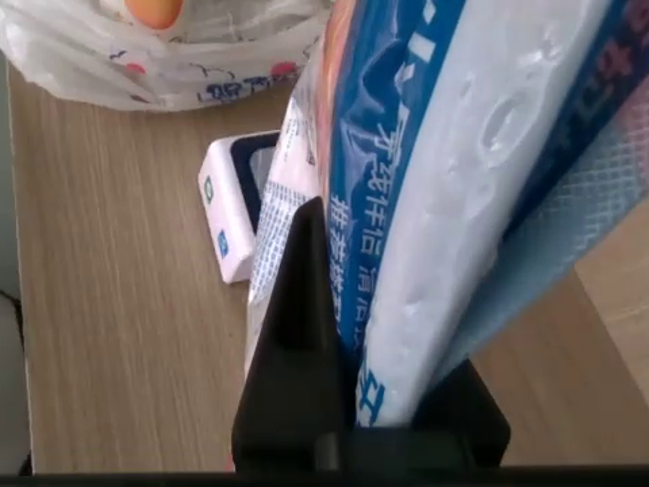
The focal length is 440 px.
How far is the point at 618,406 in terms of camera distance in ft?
1.376

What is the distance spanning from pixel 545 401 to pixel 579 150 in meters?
0.400

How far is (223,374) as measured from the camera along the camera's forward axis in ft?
0.968

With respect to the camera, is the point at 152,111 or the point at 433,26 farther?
the point at 152,111

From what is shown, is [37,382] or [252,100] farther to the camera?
[252,100]

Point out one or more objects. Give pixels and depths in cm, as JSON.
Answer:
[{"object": "pouch", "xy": [459, 176], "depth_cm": 5.0}, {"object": "scanner", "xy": [237, 203], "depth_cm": 29.4}]

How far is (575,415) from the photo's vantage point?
395 mm

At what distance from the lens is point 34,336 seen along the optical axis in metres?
0.263

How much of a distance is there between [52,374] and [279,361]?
246 mm

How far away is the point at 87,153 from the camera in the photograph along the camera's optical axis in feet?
1.073

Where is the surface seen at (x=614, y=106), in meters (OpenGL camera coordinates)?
(0.032, 0.015, -0.051)

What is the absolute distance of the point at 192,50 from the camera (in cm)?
32.6

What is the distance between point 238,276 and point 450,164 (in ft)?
0.901

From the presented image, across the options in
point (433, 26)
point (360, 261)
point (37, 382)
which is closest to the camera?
point (433, 26)

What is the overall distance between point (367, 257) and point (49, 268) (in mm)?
285

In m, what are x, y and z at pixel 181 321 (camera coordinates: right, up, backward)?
(-0.098, -0.053, -0.300)

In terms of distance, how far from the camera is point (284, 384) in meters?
0.074

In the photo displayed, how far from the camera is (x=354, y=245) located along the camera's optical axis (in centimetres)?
7.2
